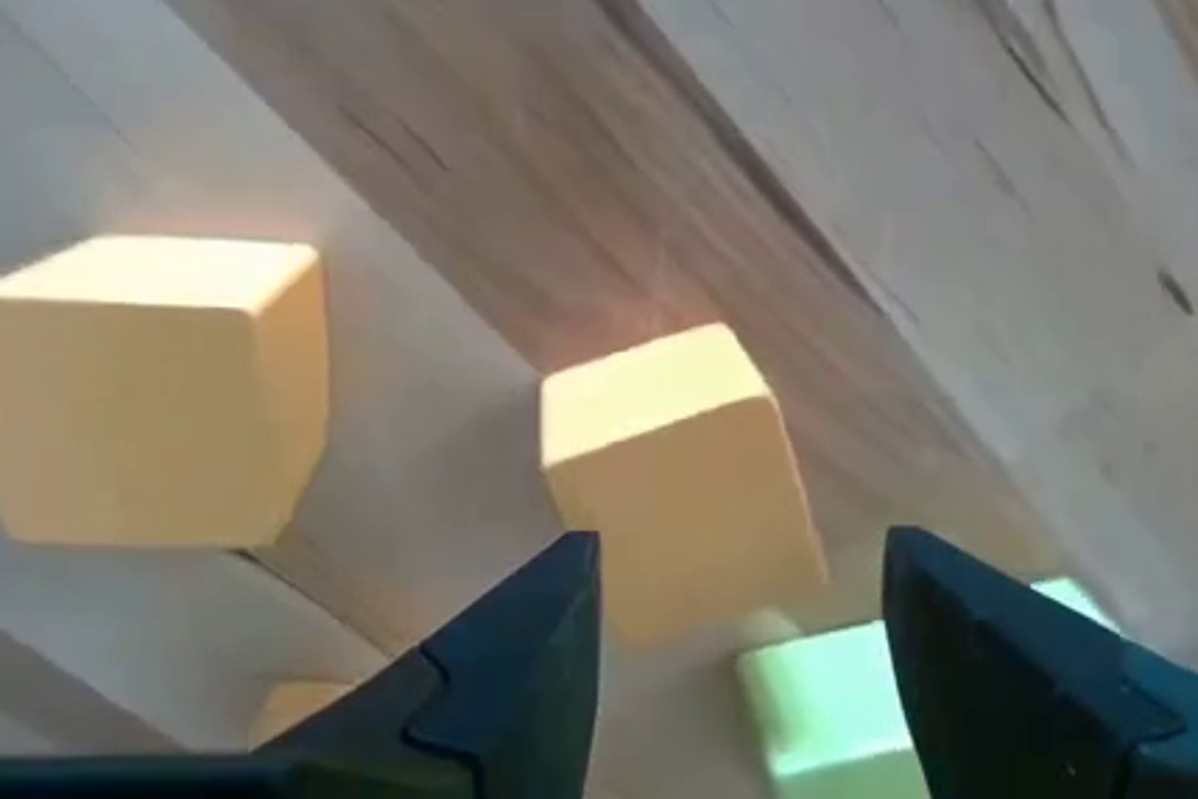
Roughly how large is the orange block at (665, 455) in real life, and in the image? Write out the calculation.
Actual size ≈ 4.0 cm
Endpoints: (630, 349), (720, 619)
Apparent size = √((720 - 630)² + (619 - 349)²) = 285 px
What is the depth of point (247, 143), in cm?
11.7
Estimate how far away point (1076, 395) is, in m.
0.15
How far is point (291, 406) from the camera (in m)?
0.11
